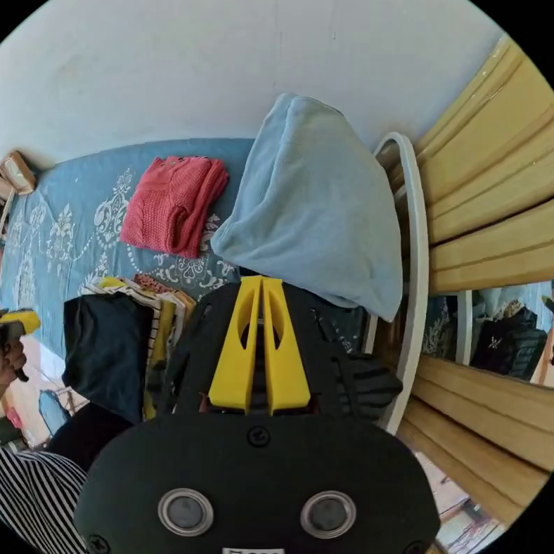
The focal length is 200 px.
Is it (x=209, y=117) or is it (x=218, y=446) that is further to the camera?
(x=209, y=117)

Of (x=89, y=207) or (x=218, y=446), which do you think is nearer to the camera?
(x=218, y=446)

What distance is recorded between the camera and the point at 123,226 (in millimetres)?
518

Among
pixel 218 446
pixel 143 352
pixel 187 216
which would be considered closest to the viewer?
pixel 218 446

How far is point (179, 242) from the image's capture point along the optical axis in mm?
526

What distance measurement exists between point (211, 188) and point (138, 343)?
481 mm

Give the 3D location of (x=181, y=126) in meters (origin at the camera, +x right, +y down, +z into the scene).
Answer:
(-0.344, -0.571, 0.562)

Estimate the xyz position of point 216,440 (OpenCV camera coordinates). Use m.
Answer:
(-0.016, 0.044, 0.040)

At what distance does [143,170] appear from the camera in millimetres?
614

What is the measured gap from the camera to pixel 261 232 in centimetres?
33.1

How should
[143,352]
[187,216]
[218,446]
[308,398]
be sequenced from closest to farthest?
[218,446] → [308,398] → [143,352] → [187,216]

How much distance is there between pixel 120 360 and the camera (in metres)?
0.367

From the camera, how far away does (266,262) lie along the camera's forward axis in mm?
322

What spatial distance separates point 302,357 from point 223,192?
0.657 meters

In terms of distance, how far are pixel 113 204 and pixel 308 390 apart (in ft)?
3.016

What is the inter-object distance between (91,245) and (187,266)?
1.565 ft

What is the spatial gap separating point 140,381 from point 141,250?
0.437m

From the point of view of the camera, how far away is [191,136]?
61.9 centimetres

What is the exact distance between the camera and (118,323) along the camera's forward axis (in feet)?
1.224

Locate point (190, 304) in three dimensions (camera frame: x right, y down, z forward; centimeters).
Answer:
(-23.9, 7.4, 50.8)

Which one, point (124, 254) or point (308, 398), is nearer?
point (308, 398)

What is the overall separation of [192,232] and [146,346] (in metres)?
0.349

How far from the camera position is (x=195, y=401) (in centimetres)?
5.3
